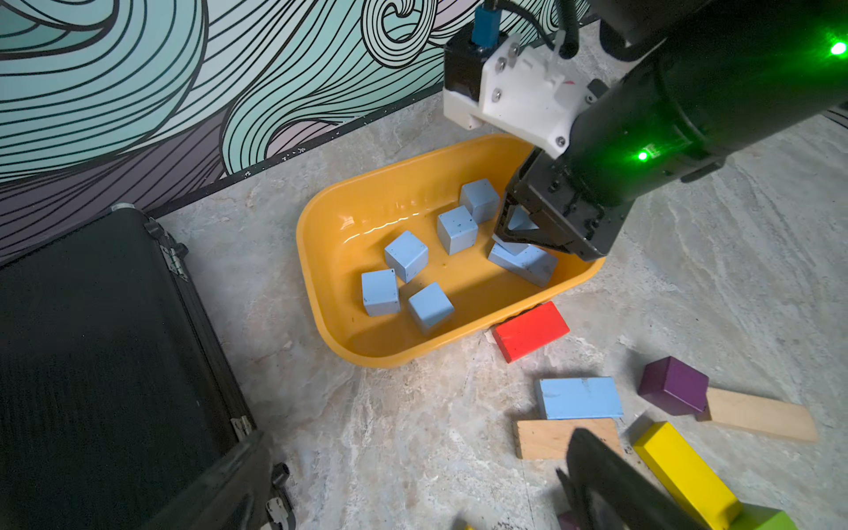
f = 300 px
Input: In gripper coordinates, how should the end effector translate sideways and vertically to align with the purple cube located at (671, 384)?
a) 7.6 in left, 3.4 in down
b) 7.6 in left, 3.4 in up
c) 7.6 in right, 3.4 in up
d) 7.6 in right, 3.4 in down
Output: d
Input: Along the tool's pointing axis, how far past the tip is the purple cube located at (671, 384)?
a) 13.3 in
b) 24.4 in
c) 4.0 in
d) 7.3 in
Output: c
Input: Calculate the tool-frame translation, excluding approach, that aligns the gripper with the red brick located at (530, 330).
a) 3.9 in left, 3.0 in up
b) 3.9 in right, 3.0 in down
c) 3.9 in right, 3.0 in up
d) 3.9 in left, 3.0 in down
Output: b
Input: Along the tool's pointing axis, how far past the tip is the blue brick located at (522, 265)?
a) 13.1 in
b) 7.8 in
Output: b
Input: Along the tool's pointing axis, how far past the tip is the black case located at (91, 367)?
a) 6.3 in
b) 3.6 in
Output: b
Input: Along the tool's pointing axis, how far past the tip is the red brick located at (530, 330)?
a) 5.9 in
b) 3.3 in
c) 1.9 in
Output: a
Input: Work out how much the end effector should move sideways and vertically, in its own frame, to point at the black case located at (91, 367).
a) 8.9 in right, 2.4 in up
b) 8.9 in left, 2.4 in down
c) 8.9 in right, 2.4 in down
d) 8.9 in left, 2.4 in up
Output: b
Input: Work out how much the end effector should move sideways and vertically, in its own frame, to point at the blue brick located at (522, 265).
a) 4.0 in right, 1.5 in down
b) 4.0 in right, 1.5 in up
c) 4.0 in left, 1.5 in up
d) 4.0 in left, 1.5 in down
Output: a
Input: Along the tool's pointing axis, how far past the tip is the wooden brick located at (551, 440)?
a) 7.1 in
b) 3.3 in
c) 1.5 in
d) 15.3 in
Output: b
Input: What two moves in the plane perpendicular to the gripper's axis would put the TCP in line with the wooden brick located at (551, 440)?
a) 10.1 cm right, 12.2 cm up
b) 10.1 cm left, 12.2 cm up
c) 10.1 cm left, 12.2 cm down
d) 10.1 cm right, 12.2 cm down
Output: d
